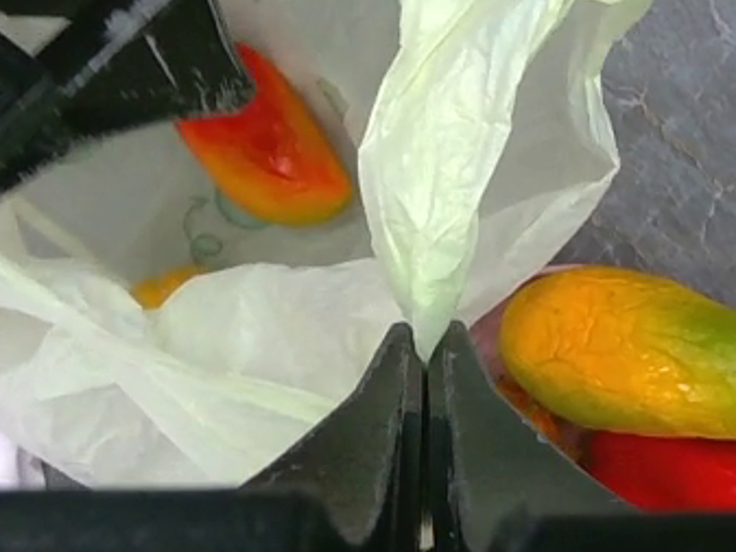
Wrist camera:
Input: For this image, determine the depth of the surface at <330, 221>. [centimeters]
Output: 41.9 cm
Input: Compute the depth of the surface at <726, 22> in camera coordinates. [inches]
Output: 13.3 in
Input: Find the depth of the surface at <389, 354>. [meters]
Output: 0.122 m
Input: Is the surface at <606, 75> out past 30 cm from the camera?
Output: Yes
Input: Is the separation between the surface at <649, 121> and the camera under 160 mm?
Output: No
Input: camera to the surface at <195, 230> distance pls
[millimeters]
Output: 452 mm
